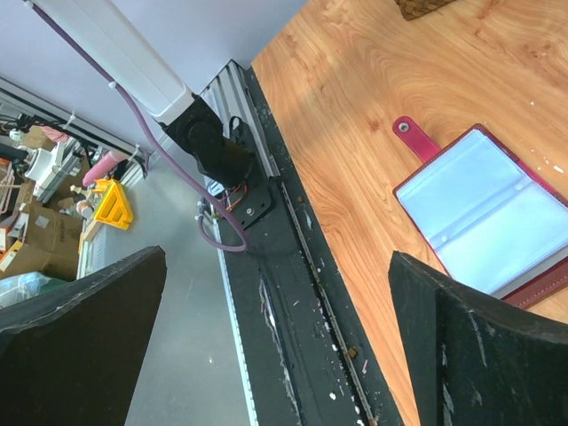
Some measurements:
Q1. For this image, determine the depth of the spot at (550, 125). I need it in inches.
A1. About 12.2 in

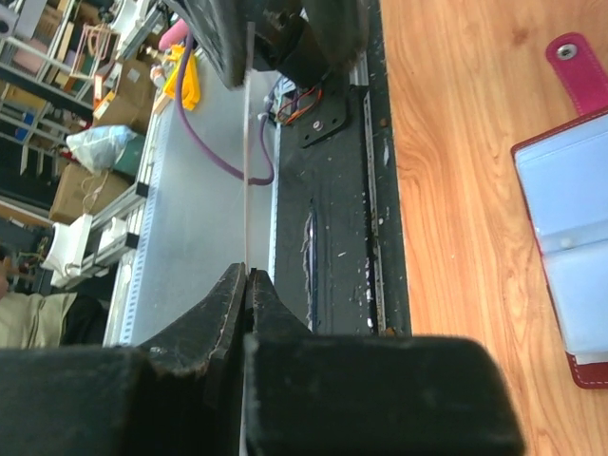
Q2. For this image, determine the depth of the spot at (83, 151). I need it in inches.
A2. About 117.1 in

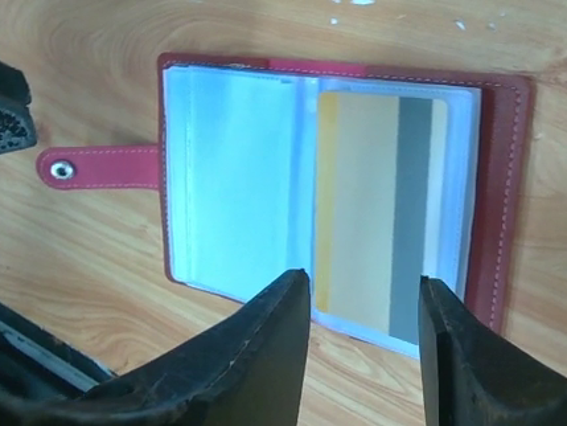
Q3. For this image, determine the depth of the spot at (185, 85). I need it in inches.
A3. About 9.6 in

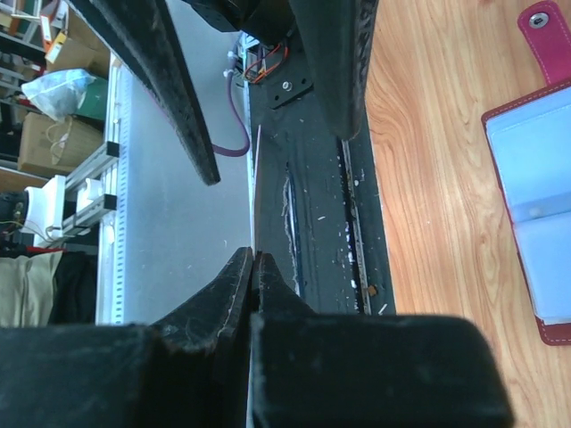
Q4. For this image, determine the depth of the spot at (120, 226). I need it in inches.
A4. About 27.3 in

